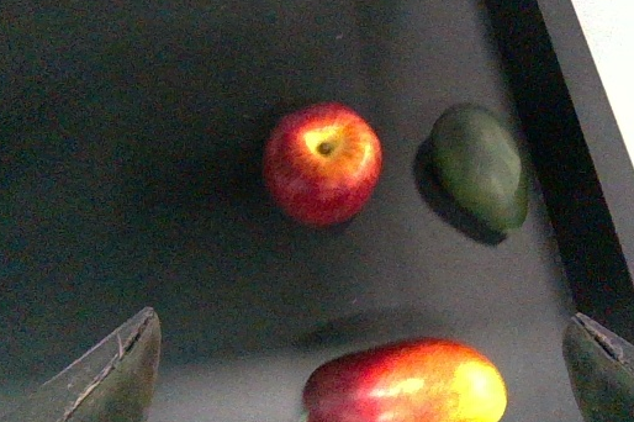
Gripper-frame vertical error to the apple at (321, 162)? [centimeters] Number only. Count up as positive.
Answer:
-5.4
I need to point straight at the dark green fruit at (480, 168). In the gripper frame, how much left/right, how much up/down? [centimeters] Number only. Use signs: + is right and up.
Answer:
10.0, -6.8
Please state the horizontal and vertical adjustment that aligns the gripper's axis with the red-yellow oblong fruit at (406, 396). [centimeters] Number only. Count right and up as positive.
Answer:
4.0, -15.4
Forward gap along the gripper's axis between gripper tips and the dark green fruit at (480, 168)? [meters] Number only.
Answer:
0.231
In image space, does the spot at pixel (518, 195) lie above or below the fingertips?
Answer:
above
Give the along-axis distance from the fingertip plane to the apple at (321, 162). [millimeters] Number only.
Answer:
211
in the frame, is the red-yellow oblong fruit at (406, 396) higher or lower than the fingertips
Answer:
lower
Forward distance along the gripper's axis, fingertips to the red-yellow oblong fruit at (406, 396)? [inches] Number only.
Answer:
4.4
